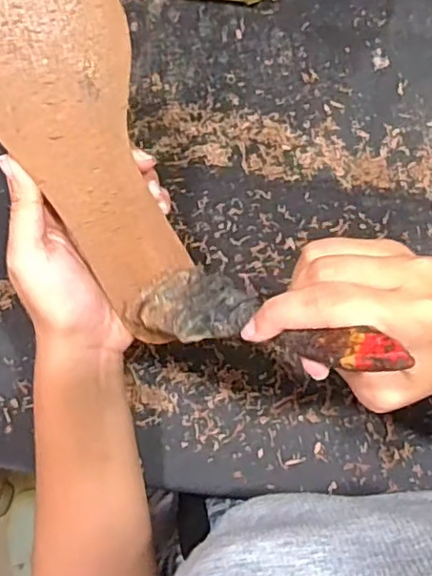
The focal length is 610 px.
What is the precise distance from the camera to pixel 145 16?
0.49 m

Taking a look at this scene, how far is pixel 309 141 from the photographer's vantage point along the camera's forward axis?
0.49 m

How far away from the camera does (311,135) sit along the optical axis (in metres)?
0.49

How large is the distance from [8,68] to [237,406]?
26.8 cm

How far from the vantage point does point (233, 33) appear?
49.5cm

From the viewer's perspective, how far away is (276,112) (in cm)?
49.9

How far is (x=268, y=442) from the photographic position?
43.8cm

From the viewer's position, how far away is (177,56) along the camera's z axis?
502 millimetres

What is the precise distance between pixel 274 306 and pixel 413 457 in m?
0.24

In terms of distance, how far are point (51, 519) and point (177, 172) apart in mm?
259

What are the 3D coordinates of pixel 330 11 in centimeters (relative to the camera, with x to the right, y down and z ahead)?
(9.4, -22.8, 48.9)

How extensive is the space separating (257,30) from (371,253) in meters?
0.30

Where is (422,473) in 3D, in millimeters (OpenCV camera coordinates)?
(144, 127, 432)

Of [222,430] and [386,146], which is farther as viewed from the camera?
[386,146]

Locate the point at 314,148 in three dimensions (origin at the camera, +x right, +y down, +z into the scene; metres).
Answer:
(0.080, -0.115, 0.491)

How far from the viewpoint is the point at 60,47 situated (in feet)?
0.98

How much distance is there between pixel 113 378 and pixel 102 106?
147 millimetres

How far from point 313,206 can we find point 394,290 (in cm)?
22.1

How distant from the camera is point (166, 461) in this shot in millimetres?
440
